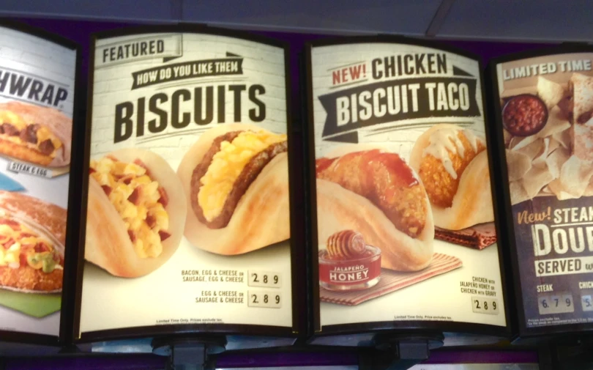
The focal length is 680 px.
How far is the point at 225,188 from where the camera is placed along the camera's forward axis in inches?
68.1

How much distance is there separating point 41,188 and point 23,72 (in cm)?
32

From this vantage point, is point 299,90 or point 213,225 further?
point 299,90

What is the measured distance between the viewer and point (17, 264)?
1.64 meters

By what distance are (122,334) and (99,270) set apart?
180mm

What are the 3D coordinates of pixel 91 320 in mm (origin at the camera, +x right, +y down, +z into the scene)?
(-479, 317, 1603)

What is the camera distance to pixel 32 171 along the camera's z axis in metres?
1.74

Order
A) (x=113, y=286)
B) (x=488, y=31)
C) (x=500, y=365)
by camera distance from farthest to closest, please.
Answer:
(x=488, y=31) → (x=500, y=365) → (x=113, y=286)

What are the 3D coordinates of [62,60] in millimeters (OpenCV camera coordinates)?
(-644, -342, 1884)

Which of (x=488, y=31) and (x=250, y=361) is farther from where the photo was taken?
(x=488, y=31)

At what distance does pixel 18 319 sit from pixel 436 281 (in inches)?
39.7

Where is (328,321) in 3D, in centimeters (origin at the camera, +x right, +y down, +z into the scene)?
(8, 33, 168)

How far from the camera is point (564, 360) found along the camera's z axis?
1896 millimetres

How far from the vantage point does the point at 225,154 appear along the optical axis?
1754mm

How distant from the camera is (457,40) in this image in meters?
2.52

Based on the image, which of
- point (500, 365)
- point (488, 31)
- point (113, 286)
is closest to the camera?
point (113, 286)

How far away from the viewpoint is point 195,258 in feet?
5.43

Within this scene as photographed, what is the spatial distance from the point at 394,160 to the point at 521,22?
1.00 m

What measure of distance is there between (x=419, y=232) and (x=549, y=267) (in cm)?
37

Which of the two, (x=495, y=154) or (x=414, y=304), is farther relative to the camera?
(x=495, y=154)

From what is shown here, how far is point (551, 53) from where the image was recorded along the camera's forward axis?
79.8 inches

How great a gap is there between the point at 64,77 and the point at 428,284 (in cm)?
112

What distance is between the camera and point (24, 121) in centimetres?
177
